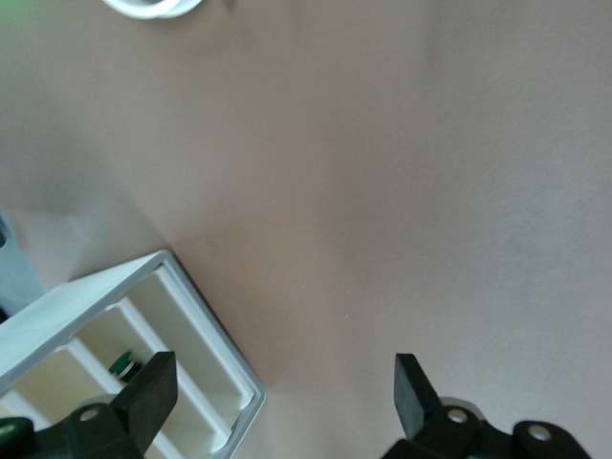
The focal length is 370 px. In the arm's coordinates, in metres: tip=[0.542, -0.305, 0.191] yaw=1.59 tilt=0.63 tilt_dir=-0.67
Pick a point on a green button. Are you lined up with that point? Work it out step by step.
Green button: pixel (121, 364)
Going straight down, the gripper lands at: (393, 192)
Offset right in the picture ~ -0.323 m
Offset up in the picture ~ -0.278 m
Picture right, in the arm's axes = (cos(yaw), sin(yaw)) = (cos(1.59), sin(1.59)) = (-0.019, 1.000)
Picture up, in the arm's axes = (-sin(yaw), cos(yaw)) = (-1.000, -0.019)
Move = offset right * picture right + offset up * picture up = -0.323 * (-0.019, 1.000) + (-0.278) * (-1.000, -0.019) = (0.284, -0.318) m
Goal = tip + move = (0.542, -0.305) + (0.284, -0.318) = (0.826, -0.623) m
Length of the move = sqrt(0.284**2 + (-0.318)**2) = 0.426 m
Lined up (within 0.02 m)? 0.426 >= 0.02, so no
